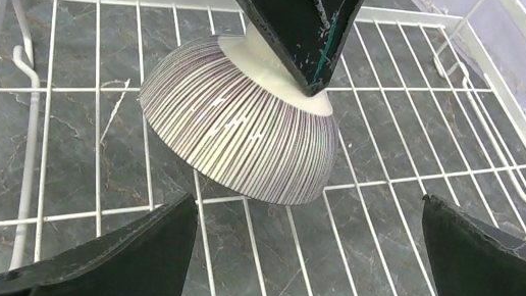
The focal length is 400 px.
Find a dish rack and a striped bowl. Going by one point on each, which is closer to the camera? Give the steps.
Dish rack: at (515, 192), depth ≈ 38.8 cm
Striped bowl: at (221, 100), depth ≈ 17.1 cm
Depths: 17.1 < 38.8
Answer: striped bowl
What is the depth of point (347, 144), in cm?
34.8
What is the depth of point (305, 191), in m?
0.197
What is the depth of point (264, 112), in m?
0.175
